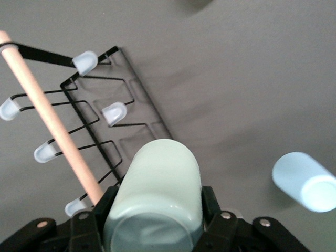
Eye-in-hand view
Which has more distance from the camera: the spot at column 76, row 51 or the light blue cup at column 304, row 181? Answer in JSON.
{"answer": "spot at column 76, row 51"}

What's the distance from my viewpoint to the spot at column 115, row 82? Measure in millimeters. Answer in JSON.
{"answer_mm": 365}

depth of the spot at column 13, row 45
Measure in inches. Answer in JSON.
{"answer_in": 7.7}

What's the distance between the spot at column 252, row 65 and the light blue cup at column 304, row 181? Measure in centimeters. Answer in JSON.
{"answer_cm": 19.6}

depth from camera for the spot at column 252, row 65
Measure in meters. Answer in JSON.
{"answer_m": 0.340}

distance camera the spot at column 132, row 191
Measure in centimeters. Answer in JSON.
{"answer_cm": 11.0}

